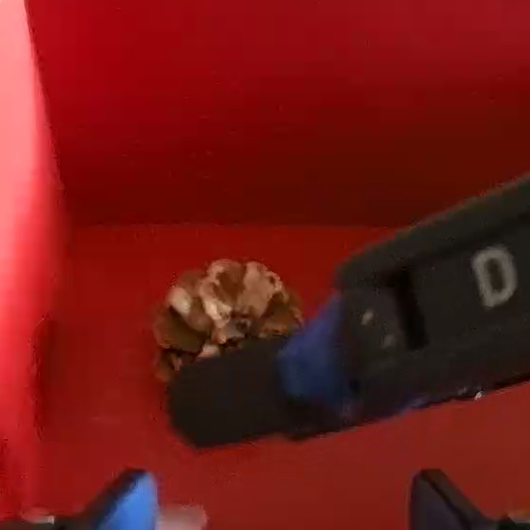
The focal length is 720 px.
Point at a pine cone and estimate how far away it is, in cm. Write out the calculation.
Position in the image: (226, 303)
Opposite edges: (154, 335), (283, 285)
Span in the image = √((283 − 154)² + (335 − 285)²) = 138 px
True span ≈ 4.3 cm
Depth = focal length × true span ÷ span in the image = 720 × 4.3 ÷ 138 = 22.4 cm
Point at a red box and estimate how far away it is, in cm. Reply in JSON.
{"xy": [152, 117], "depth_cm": 22.6}
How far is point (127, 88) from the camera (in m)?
0.21
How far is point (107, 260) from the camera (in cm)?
26.1
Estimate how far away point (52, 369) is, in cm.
23.7
